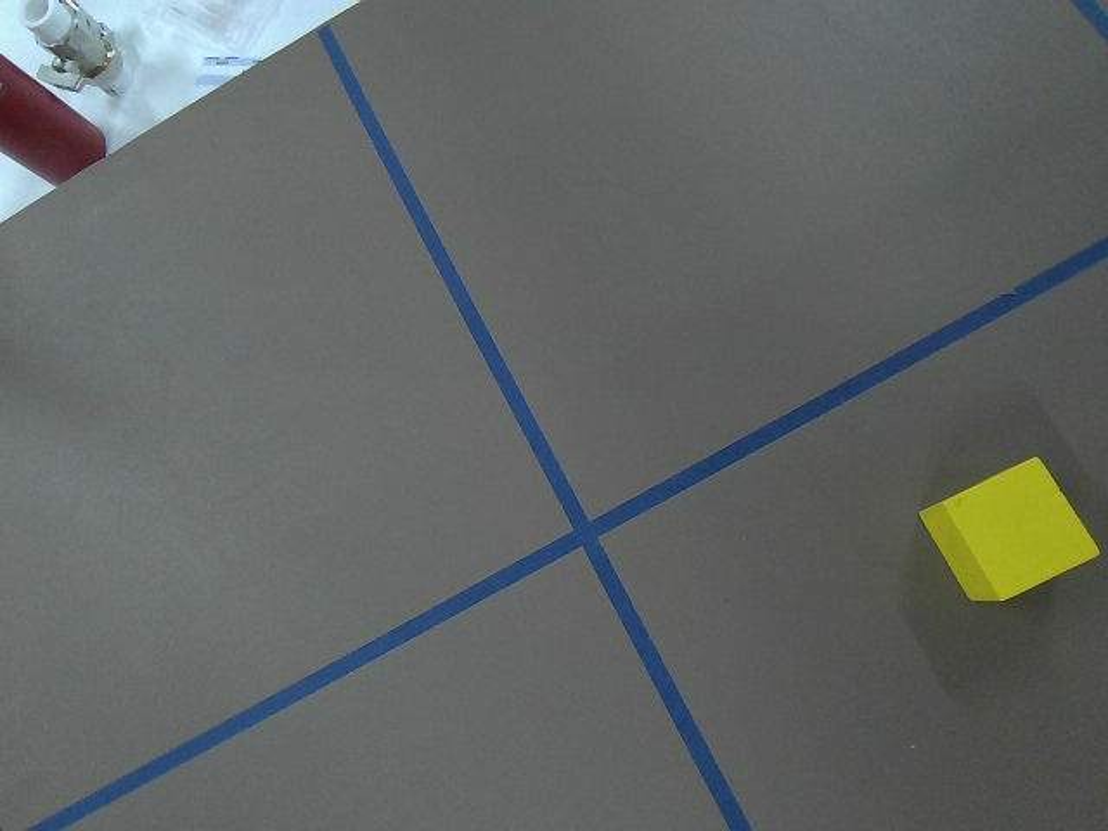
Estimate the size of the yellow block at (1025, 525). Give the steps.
True size ≈ 6.2 cm
Endpoints: (949, 563), (1069, 504)
Apparent size = √((1069 - 949)² + (563 - 504)²) = 134 px
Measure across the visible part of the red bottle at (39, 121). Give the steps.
True size ≈ 6.0 cm
Endpoints: (12, 158), (57, 99)
Apparent size = √((57 - 12)² + (158 - 99)²) = 74 px
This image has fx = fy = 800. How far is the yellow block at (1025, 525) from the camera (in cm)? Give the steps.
Depth = focal length × true size / apparent size = 800 × 6.2 / 134 = 37.0 cm
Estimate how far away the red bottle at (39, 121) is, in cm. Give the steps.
Depth = focal length × true size / apparent size = 800 × 6.0 / 74 = 64.9 cm
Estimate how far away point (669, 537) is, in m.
0.450
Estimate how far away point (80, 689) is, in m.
0.497
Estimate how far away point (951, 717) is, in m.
0.406
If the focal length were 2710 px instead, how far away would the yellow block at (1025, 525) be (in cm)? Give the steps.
Depth = focal length × true size / apparent size = 2710 × 6.2 / 134 = 125.4 cm
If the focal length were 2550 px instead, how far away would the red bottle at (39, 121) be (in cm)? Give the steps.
Depth = focal length × true size / apparent size = 2550 × 6.0 / 74 = 206.8 cm
